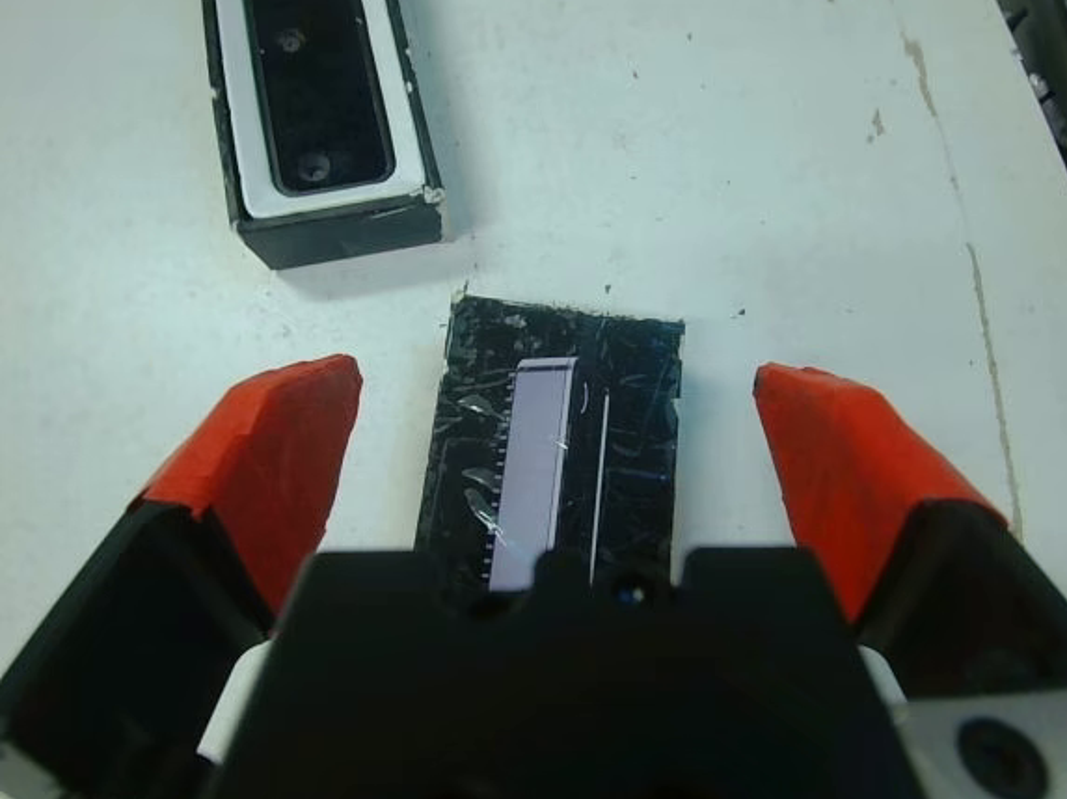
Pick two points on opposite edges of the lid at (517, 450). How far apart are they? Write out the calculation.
Real span ~ 5.5 cm
Edges: (431, 440), (676, 470)
Span in the image = sqrt((676 - 431)**2 + (470 - 440)**2) = 247 px
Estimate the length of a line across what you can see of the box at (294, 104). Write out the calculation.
Real span ~ 5.0 cm
Edges: (216, 117), (415, 86)
Span in the image = sqrt((415 - 216)**2 + (117 - 86)**2) = 201 px
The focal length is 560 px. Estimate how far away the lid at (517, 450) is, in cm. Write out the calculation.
Depth = focal length * real span / span in the image = 560 * 5.5 / 247 = 12.5 cm
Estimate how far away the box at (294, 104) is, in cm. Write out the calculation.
Depth = focal length * real span / span in the image = 560 * 5.0 / 201 = 13.9 cm
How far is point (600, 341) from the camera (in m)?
0.129
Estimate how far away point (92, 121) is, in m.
0.161
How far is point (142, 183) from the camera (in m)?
0.158
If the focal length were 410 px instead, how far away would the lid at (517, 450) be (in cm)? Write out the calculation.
Depth = focal length * real span / span in the image = 410 * 5.5 / 247 = 9.1 cm
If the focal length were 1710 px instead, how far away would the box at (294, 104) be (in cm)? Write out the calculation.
Depth = focal length * real span / span in the image = 1710 * 5.0 / 201 = 42.5 cm
